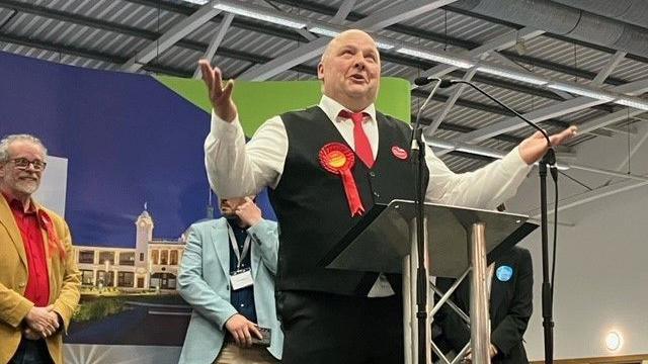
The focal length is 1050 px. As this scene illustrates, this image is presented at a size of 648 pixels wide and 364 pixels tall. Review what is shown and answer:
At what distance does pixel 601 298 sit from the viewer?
16312 mm

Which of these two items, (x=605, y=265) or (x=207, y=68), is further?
(x=605, y=265)

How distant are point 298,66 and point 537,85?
291cm

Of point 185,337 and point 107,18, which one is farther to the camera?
point 107,18

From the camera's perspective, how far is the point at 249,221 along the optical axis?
464 centimetres

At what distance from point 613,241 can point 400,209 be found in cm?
1493

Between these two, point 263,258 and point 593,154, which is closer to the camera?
point 263,258

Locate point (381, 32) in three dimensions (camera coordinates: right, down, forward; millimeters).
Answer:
(605, -1579, 11055)

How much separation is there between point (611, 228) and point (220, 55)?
7.73 meters

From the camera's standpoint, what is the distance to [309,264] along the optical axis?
240 centimetres

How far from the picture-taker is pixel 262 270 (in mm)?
4629

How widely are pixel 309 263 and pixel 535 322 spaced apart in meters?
15.5

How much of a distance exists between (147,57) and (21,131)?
21.6 ft

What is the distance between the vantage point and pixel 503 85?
13.6 metres

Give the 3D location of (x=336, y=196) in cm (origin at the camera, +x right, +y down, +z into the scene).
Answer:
(3, 3, 244)

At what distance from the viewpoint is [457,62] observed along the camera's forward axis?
11.1 meters

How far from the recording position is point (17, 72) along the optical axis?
4.89 m

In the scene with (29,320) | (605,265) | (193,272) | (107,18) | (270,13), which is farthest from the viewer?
(605,265)

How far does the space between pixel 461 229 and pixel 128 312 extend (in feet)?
9.46

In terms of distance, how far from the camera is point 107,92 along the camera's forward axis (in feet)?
16.7

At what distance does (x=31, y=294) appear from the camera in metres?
4.17

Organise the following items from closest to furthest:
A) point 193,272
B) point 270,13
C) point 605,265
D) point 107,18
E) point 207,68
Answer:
1. point 207,68
2. point 193,272
3. point 270,13
4. point 107,18
5. point 605,265

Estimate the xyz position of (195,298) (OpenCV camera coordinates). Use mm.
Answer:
(-571, 521, 4660)
